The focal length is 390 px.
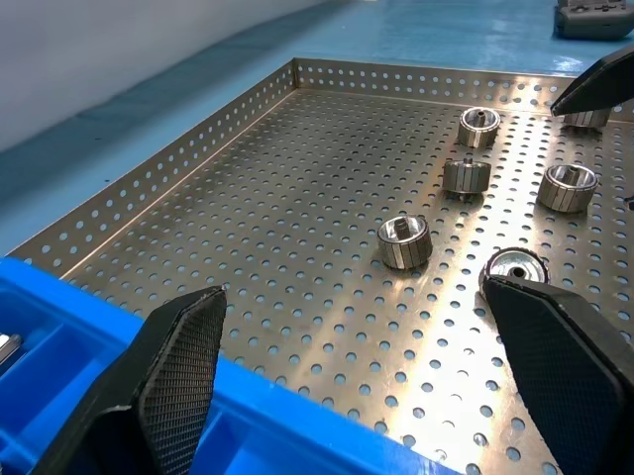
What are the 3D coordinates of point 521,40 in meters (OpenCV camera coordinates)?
(0.291, -0.285, 0.549)

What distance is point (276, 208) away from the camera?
13.26 inches

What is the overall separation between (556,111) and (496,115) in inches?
5.47

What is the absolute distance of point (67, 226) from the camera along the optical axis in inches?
11.76

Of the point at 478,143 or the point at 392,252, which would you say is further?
the point at 478,143

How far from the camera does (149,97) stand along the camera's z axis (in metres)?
0.52

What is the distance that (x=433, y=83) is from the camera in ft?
1.45

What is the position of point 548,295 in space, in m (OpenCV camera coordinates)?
(0.048, 0.012, 0.080)

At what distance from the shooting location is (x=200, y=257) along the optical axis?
11.77 inches

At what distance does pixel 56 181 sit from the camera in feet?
1.29

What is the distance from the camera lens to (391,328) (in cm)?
24.2

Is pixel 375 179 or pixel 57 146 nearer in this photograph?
pixel 375 179

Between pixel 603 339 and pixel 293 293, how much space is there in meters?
0.21

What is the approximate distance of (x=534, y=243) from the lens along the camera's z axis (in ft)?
0.92

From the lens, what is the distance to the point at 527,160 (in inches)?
13.85

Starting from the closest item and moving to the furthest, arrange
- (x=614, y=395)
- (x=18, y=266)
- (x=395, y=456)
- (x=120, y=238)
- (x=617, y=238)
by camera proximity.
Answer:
1. (x=614, y=395)
2. (x=395, y=456)
3. (x=18, y=266)
4. (x=617, y=238)
5. (x=120, y=238)

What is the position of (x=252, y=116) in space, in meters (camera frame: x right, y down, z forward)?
(-0.075, -0.142, 0.449)

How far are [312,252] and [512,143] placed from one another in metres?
0.23

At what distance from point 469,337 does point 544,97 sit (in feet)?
1.00

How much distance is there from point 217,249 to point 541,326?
0.845 feet

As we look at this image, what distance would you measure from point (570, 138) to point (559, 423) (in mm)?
382

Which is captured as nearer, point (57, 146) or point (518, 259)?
point (518, 259)

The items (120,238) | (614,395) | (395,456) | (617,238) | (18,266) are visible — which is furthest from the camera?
(120,238)
